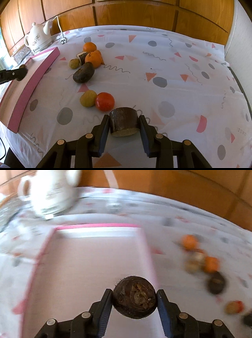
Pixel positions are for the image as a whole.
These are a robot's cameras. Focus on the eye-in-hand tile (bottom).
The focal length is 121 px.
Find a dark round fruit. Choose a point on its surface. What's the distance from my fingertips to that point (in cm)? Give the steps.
Where the fingertips would meet: pixel (133, 291), depth ≈ 13.1 cm
Dark round fruit: pixel (134, 297), depth ≈ 10.1 cm
Forward = object depth - fingertip depth = 10.1 - 13.1 = -3.0 cm
Right of the fingertips ≈ 0.1 cm
Down from the fingertips ≈ -0.2 cm
Total distance = √(forward² + right² + down²) = √((-3.0)² + 0.1² + (-0.2)²) = 3.0 cm
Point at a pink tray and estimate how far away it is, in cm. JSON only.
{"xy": [88, 264], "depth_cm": 19.8}
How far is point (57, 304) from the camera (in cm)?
14.4
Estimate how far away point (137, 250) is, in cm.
23.4
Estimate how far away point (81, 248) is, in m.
0.219
